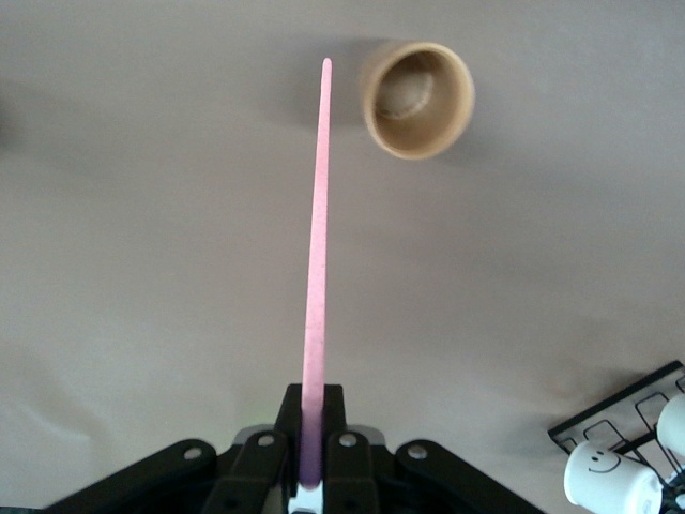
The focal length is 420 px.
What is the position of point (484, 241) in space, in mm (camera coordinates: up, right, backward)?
(21, 171, -508)

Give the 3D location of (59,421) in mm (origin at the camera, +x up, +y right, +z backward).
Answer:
(-257, -451, -647)

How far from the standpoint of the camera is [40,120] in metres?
0.426

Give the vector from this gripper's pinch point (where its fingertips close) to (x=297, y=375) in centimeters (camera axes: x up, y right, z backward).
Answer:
(-11.2, -6.0, -44.5)

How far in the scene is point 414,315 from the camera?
1.836 feet

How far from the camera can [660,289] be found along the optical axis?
0.548 meters

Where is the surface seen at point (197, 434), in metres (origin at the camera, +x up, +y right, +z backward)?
(-0.285, -0.240, -0.669)

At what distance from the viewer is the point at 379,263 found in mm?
520

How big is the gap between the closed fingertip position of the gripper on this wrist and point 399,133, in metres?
0.295

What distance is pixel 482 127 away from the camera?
441 mm

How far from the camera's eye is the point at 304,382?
14.4 centimetres

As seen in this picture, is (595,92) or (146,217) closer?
(595,92)

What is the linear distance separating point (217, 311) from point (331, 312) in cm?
15.1

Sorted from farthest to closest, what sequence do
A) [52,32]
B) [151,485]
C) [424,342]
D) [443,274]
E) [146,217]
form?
1. [424,342]
2. [443,274]
3. [146,217]
4. [52,32]
5. [151,485]

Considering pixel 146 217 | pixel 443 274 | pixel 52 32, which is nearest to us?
pixel 52 32

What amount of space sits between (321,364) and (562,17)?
42.3cm

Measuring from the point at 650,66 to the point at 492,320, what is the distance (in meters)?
0.335

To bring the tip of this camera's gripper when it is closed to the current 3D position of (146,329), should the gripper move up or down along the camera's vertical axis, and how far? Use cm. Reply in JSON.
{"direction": "down", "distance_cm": 3.7}

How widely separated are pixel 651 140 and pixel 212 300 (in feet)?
1.804

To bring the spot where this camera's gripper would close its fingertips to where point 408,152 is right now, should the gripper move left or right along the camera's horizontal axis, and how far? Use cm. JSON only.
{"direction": "right", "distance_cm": 6.2}

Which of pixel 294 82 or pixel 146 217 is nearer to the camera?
pixel 294 82

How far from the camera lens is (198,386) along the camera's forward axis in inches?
24.23

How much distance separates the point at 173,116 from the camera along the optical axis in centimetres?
42.8

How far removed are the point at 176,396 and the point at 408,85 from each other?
543mm

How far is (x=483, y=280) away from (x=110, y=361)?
0.531 metres

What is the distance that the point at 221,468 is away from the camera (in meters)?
0.111

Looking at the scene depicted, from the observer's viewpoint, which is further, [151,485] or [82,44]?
[82,44]
